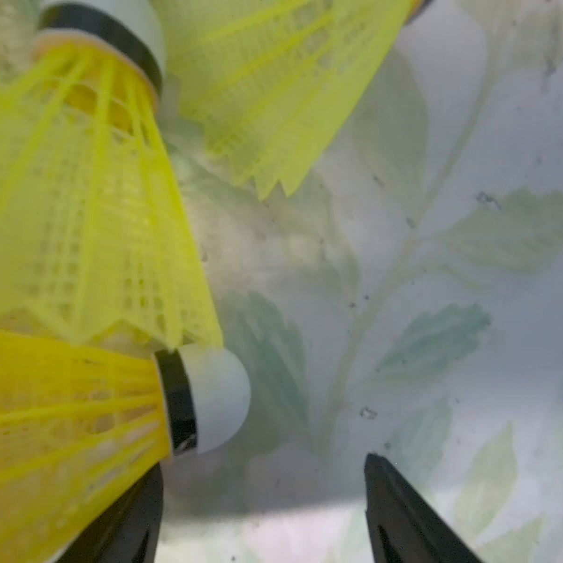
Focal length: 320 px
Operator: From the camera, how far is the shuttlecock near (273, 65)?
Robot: approximately 0.093 m
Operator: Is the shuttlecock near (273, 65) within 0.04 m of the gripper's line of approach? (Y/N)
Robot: N
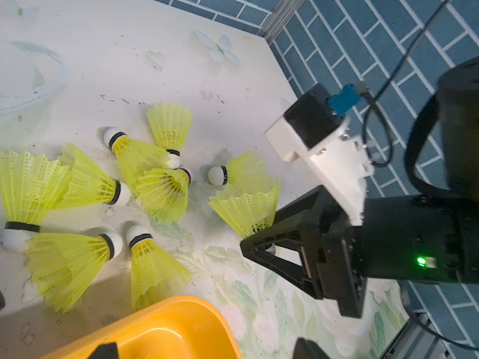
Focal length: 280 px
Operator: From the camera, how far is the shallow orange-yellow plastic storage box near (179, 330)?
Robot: approximately 0.283 m
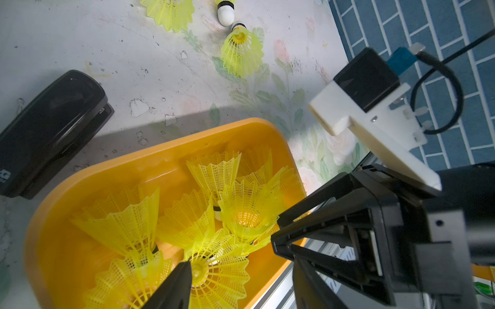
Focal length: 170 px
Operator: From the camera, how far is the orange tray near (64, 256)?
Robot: approximately 0.125 m
